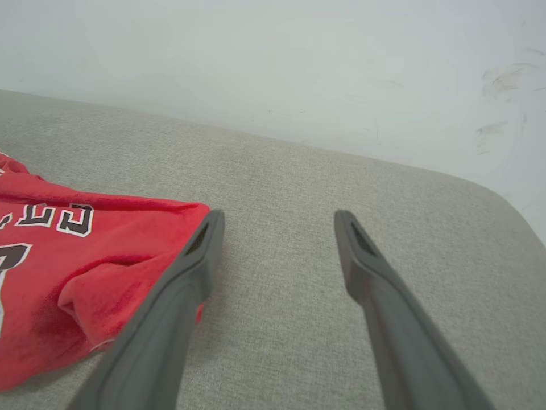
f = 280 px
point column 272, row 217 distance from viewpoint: 29 centimetres.
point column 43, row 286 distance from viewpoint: 15 centimetres.
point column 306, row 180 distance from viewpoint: 35 centimetres.
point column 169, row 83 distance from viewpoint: 62 centimetres.
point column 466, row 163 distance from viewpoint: 58 centimetres.
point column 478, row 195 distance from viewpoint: 39 centimetres.
